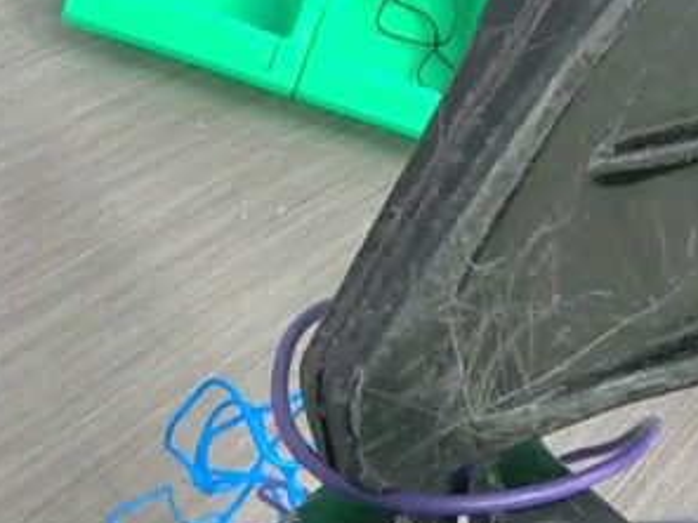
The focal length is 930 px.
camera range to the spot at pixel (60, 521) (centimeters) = 41.2
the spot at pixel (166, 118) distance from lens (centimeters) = 51.3
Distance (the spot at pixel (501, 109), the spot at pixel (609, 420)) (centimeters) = 48.0
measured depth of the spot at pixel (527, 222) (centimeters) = 8.5
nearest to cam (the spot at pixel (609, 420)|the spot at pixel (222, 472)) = spot at pixel (222, 472)
